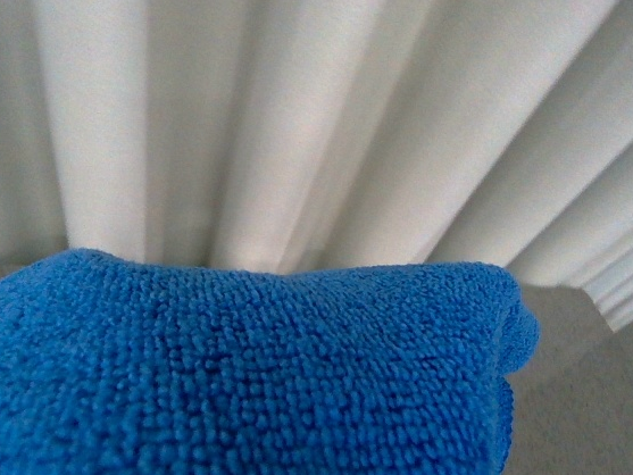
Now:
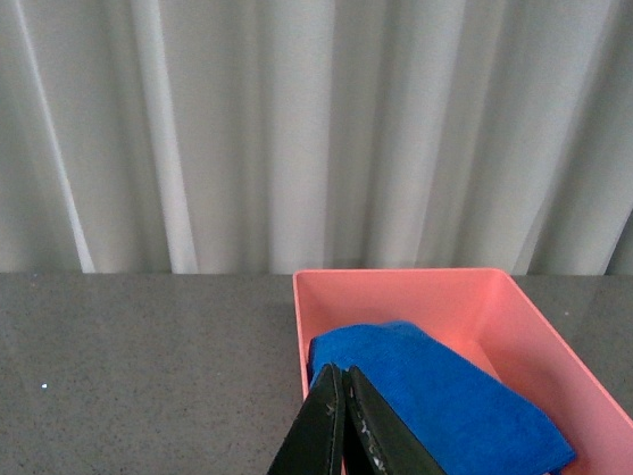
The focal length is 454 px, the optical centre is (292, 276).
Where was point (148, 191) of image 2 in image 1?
out of view
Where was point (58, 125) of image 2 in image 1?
out of view
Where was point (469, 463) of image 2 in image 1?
out of view
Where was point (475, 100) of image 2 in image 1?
[399, 76]
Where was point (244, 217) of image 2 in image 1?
[8, 197]
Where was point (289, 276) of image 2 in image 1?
hidden
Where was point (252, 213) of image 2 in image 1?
[22, 191]
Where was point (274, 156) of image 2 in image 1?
[49, 114]
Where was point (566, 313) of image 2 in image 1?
hidden
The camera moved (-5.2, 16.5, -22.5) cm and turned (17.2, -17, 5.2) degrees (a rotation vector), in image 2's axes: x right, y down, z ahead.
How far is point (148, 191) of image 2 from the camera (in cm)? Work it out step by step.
Match in image 1: out of view, so can't triangulate
Depth: about 65.7 cm
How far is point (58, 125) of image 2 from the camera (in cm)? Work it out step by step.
Match in image 1: out of view, so can't triangulate
Depth: about 56.0 cm
